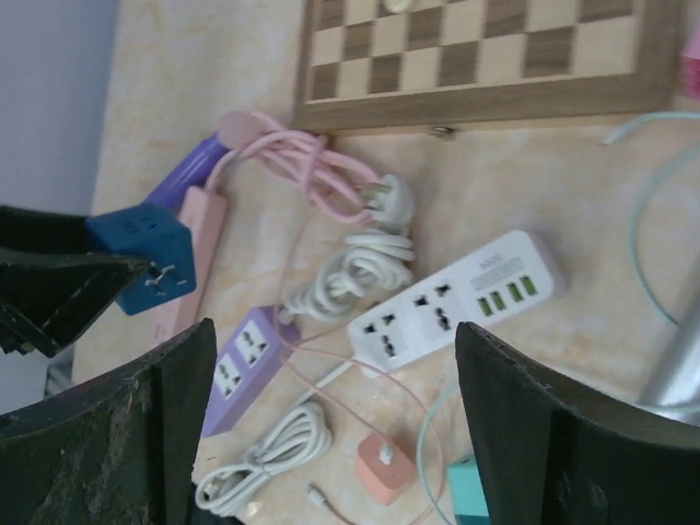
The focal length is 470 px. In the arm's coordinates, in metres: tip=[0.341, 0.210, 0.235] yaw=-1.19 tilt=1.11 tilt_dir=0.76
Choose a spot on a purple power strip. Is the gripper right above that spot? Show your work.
Purple power strip: at (249, 363)
Where the gripper would land: (530, 326)
Offset right in the picture ≈ -0.251 m
Offset up in the picture ≈ -0.037 m
Picture right, in the arm's axes = (cos(yaw), sin(yaw)) = (cos(-1.19), sin(-1.19)) = (0.372, -0.928)
Picture up, in the arm's axes = (-sin(yaw), cos(yaw)) = (0.928, 0.372)
Move = offset right * picture right + offset up * picture up = -0.251 * (0.372, -0.928) + (-0.037) * (0.928, 0.372) = (-0.128, 0.219) m
Goal = tip + move = (0.341, 0.210) + (-0.128, 0.219) = (0.213, 0.429) m
Length of the move = sqrt((-0.128)^2 + 0.219^2) = 0.254 m
Lined up (within 0.02 m)? 0.254 >= 0.02, so no
